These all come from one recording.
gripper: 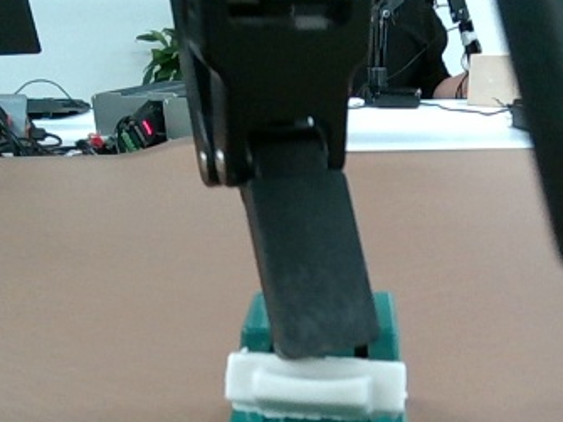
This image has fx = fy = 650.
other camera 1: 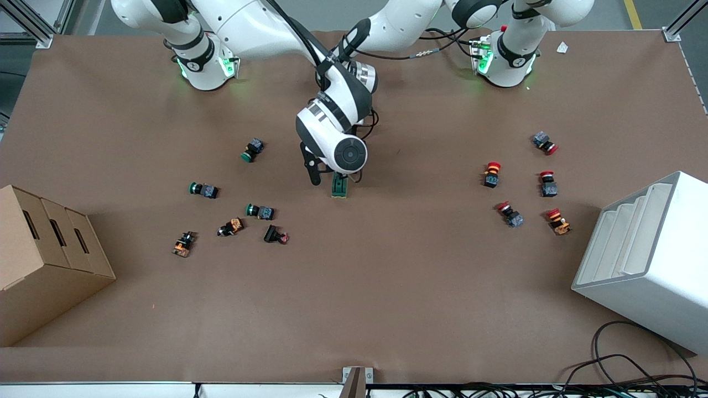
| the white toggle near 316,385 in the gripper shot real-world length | 42 mm |
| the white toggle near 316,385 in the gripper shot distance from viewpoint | 145 mm |
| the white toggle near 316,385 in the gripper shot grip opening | 14 mm |
